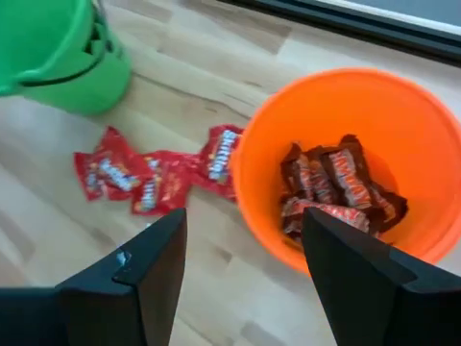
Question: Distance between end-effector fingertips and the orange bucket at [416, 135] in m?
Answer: 0.177

